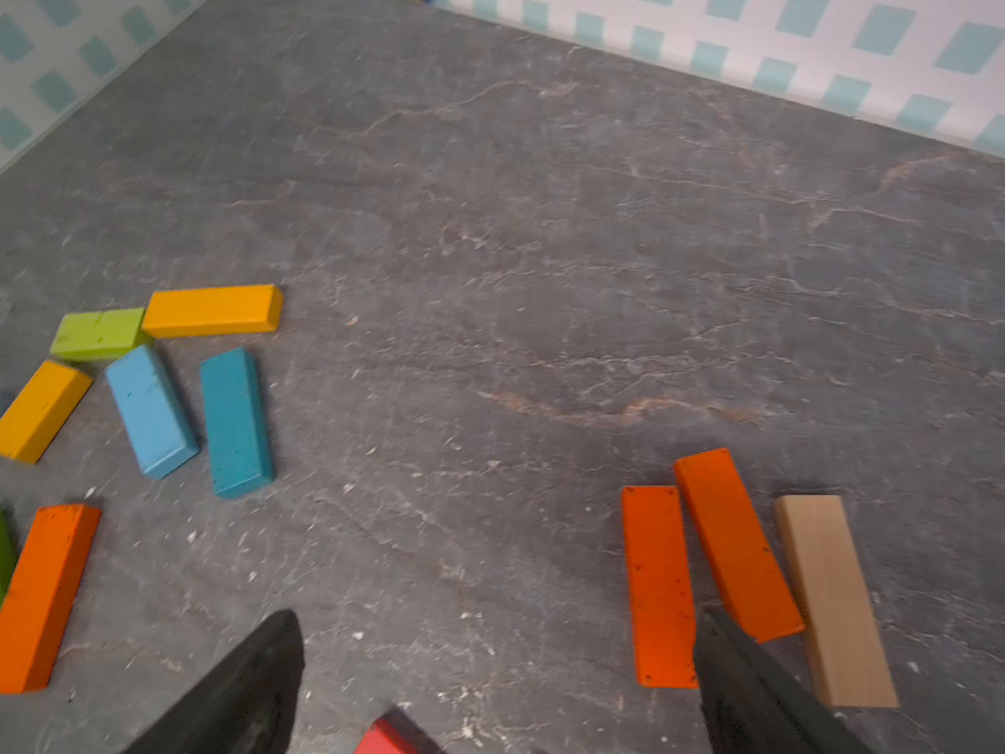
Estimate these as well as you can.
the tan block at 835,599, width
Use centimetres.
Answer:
3.5 centimetres
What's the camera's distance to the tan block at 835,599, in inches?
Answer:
9.0 inches
